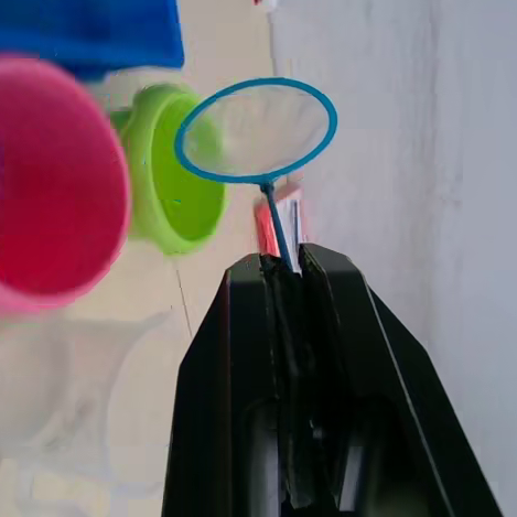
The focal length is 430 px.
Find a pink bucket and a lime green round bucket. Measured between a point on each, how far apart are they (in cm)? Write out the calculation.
Pink bucket: pixel (64, 131), depth: about 21.5 cm
Lime green round bucket: pixel (191, 214), depth: about 32.3 cm
Offset in the image plane: about 5.9 cm
Depth offset = 32.3 - 21.5 = 10.8 cm
Distance = sqrt(offset in the image plane^2 + depth offset^2) = sqrt(5.9^2 + 10.8^2) = 12.3 cm
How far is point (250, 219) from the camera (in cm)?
56.1
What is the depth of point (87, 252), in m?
0.224
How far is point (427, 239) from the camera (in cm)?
75.9
